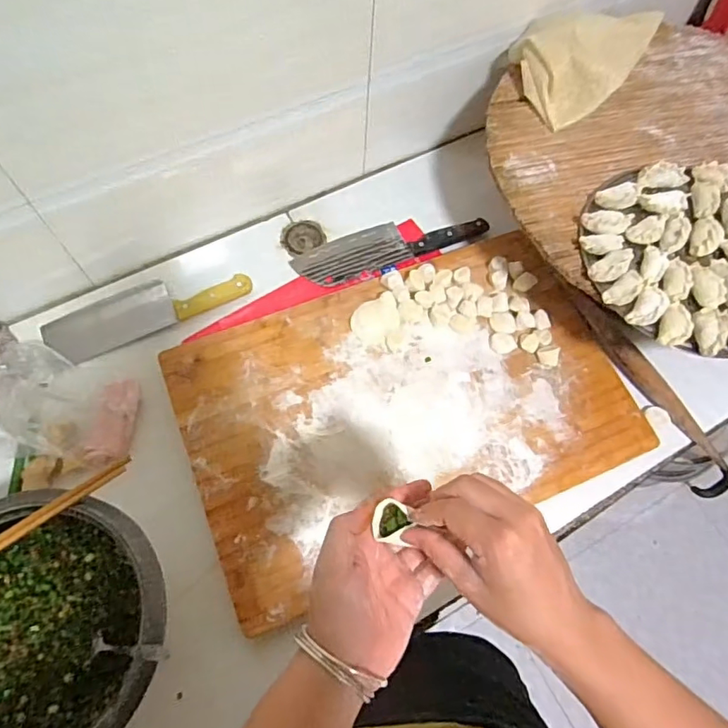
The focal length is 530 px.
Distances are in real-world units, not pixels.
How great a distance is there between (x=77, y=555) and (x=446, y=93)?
81.2 centimetres

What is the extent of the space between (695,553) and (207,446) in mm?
1322

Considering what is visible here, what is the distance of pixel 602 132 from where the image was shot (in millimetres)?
705

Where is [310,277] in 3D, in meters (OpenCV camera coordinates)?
(-0.081, -0.129, 0.791)

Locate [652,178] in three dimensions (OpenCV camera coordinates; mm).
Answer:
(363, -233, 665)

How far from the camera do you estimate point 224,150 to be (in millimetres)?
787

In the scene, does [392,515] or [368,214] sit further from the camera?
[368,214]

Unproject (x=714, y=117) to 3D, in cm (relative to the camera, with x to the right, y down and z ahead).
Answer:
(49.5, -34.7, 74.7)

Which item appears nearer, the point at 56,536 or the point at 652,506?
the point at 56,536

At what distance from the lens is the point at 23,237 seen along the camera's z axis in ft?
2.27

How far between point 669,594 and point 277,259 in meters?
1.24

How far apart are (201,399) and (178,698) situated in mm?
340

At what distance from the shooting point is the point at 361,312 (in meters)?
0.74

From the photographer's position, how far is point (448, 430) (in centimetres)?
68.9

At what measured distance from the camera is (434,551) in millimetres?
349

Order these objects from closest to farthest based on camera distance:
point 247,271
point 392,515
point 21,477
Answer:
point 392,515, point 21,477, point 247,271

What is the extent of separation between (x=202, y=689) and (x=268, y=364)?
387 millimetres

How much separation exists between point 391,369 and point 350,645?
429 mm

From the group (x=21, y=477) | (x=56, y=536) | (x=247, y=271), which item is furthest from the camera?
(x=247, y=271)

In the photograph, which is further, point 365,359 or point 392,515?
point 365,359

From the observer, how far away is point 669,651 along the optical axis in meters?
1.24

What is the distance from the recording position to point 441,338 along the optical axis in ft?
2.41

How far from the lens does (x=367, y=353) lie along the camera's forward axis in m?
0.72
